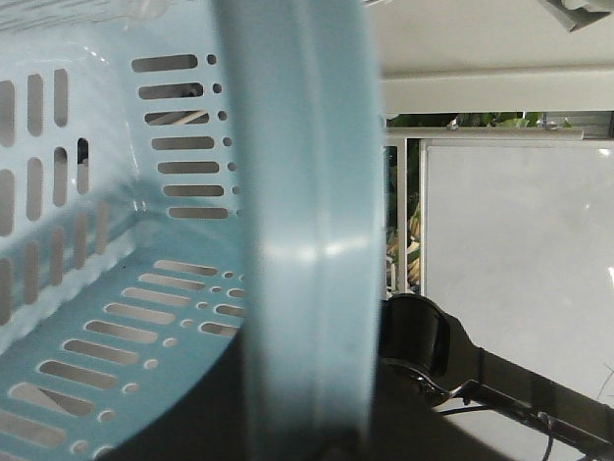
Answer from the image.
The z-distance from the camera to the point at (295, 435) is 6.8 cm.
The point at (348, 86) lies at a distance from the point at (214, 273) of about 28.3 cm.
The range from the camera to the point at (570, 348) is 104.3 cm.
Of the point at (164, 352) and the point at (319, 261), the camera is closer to the point at (319, 261).
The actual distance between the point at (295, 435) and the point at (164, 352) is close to 22.3 cm.
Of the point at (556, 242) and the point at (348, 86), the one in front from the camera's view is the point at (348, 86).
